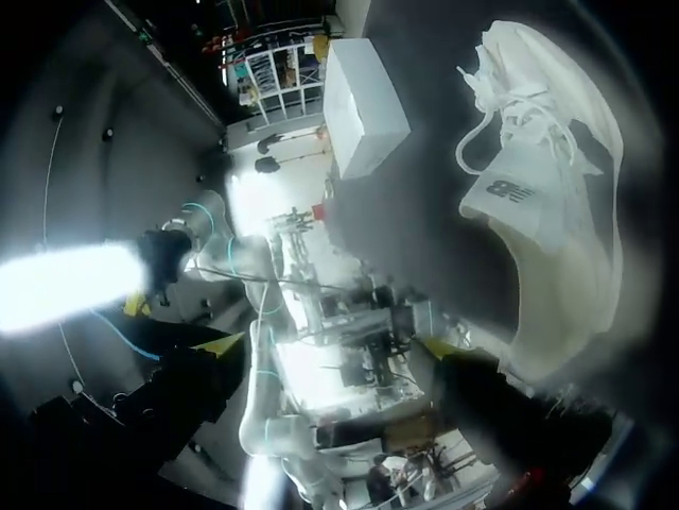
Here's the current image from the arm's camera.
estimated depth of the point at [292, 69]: 274.9 cm
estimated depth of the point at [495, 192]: 8.2 cm
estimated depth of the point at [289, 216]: 172.1 cm
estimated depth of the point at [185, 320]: 272.3 cm
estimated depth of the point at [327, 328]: 213.0 cm
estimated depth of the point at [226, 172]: 451.6 cm
